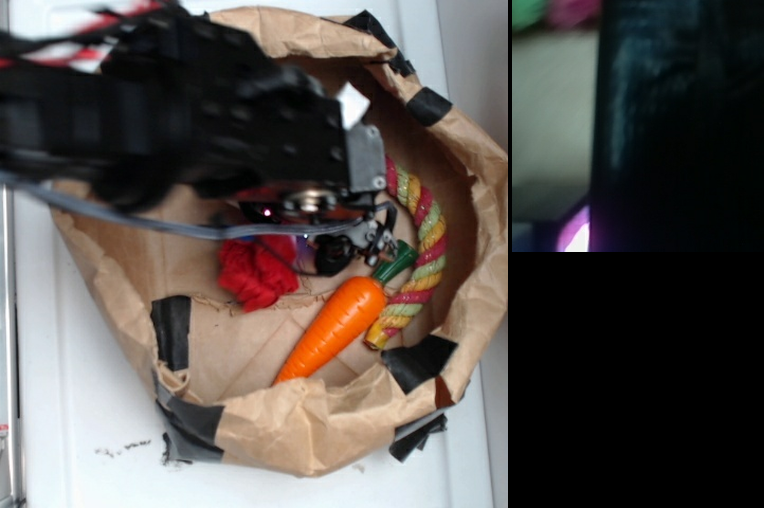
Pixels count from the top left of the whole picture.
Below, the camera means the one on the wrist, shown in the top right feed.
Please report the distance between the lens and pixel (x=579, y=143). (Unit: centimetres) 8.0 centimetres
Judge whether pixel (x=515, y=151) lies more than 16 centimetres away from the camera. nope
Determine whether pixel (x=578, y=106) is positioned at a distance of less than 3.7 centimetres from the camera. nope
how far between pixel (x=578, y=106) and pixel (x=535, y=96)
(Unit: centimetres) 1.2 centimetres
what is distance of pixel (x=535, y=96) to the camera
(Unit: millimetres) 81 millimetres
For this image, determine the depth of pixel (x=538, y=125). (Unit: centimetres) 8.2 centimetres
